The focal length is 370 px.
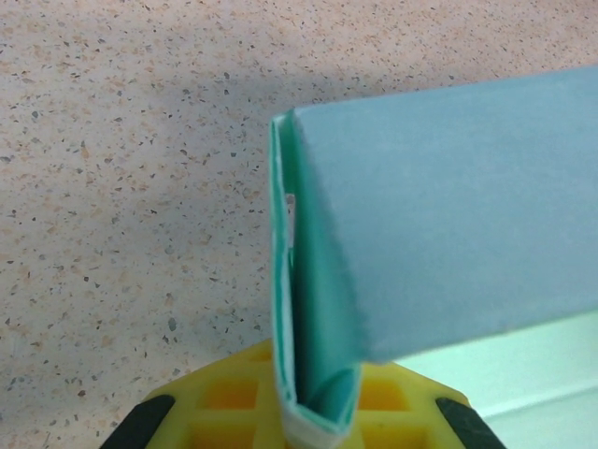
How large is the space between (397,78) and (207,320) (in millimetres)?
204

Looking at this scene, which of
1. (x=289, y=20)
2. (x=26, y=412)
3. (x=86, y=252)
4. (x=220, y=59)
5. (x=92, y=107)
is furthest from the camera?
(x=289, y=20)

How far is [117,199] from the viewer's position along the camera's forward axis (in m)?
0.171

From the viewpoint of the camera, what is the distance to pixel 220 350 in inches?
6.39

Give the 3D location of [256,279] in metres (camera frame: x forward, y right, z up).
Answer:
(0.178, -0.021, -0.027)

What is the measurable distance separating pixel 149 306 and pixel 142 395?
36 millimetres

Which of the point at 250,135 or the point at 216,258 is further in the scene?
the point at 250,135

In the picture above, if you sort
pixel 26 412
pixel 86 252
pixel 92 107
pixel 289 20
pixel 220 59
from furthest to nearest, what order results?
1. pixel 289 20
2. pixel 220 59
3. pixel 92 107
4. pixel 86 252
5. pixel 26 412

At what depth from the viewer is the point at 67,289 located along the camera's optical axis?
0.153 m

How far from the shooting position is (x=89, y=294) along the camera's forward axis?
0.506 ft

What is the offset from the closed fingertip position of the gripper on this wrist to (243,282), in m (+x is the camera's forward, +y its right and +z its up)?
(0.082, -0.028, 0.006)

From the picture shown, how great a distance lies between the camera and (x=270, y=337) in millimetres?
171

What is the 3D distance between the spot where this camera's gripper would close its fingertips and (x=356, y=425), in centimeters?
3.9

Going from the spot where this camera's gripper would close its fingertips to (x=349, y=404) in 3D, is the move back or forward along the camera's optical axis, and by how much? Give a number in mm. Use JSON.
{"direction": "back", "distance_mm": 34}

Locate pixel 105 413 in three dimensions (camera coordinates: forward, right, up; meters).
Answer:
(0.142, -0.077, -0.075)

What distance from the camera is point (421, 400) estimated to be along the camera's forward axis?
61 millimetres

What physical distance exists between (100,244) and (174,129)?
0.229 feet

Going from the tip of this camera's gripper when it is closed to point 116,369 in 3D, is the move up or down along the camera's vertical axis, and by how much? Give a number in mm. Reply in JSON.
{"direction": "down", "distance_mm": 25}

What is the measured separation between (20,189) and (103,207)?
0.114 feet

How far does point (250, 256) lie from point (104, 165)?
0.083 meters

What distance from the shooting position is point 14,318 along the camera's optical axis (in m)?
0.144

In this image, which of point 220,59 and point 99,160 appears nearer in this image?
point 99,160

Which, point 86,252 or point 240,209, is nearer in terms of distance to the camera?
point 86,252

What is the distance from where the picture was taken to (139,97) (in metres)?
0.192

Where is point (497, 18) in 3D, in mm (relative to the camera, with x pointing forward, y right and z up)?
(319, 176, 182)

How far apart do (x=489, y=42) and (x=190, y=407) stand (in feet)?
1.156

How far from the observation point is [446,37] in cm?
28.7
